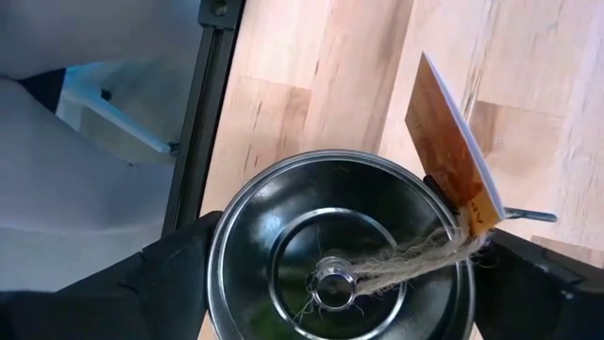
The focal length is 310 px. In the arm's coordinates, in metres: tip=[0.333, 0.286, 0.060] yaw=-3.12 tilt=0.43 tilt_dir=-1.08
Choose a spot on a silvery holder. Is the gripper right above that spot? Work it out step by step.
Silvery holder: at (342, 262)
Going straight down, the gripper lands at: (337, 221)
Offset right in the image ≈ 0.004 m
Offset up in the image ≈ -0.008 m
Image right, in the arm's axes = (cos(yaw), sin(yaw)) = (cos(-3.12), sin(-3.12)) = (-1.000, -0.022)
Image up, in the arm's axes = (-sin(yaw), cos(yaw)) = (0.022, -1.000)
Move = offset right · image right + offset up · image up = 0.004 · (-1.000, -0.022) + (-0.008) · (0.022, -1.000) = (-0.004, 0.008) m
Goal = tip + move = (0.333, 0.286) + (-0.004, 0.008) = (0.329, 0.294) m
Length of the move = √((-0.004)² + 0.008²) = 0.009 m
Lined up (within 0.02 m)? 0.009 < 0.02, so yes
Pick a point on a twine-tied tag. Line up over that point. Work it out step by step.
Twine-tied tag: at (451, 158)
Going straight down, the gripper lands at: (337, 221)
Offset right in the image ≈ 0.032 m
Offset up in the image ≈ 0.021 m
Image right, in the arm's axes = (cos(yaw), sin(yaw)) = (cos(-3.12), sin(-3.12)) = (-1.000, -0.022)
Image up, in the arm's axes = (-sin(yaw), cos(yaw)) = (0.022, -1.000)
Move = offset right · image right + offset up · image up = 0.032 · (-1.000, -0.022) + 0.021 · (0.022, -1.000) = (-0.032, -0.022) m
Goal = tip + move = (0.333, 0.286) + (-0.032, -0.022) = (0.301, 0.264) m
Length of the move = √((-0.032)² + (-0.022)²) = 0.039 m
Already lined up (within 0.02 m)? 0.039 ≥ 0.02, so no
